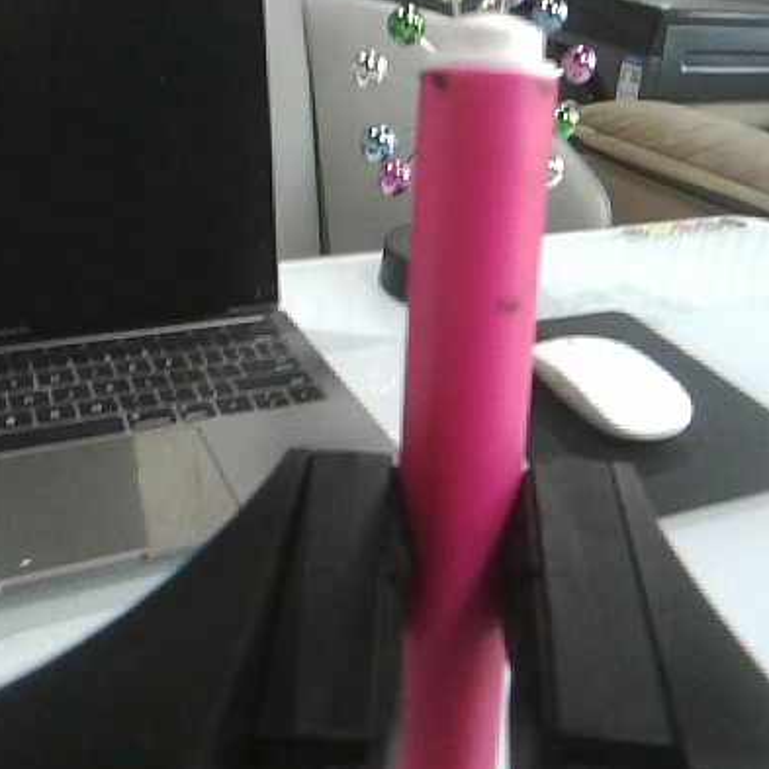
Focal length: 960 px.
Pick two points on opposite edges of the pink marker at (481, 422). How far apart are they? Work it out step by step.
Actual size ≈ 1.4 cm
Opposite edges: (405, 416), (526, 427)
Size in pixels = √((526 - 405)² + (427 - 416)²) = 121 px
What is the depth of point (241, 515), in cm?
9.8
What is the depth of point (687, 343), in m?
0.630
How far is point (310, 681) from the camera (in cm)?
7.7
